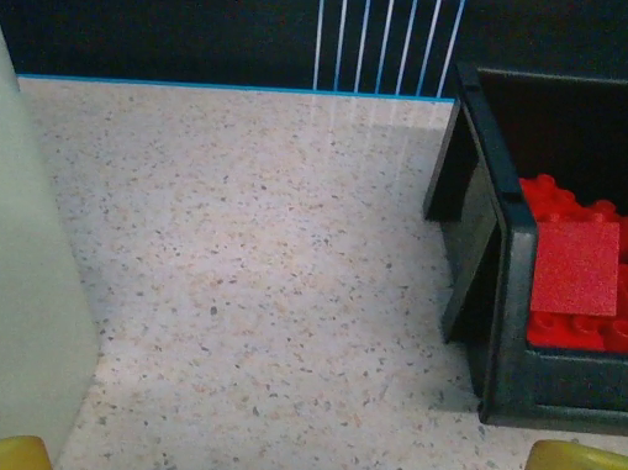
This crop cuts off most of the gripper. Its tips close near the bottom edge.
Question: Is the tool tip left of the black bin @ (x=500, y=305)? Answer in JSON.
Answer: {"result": true}

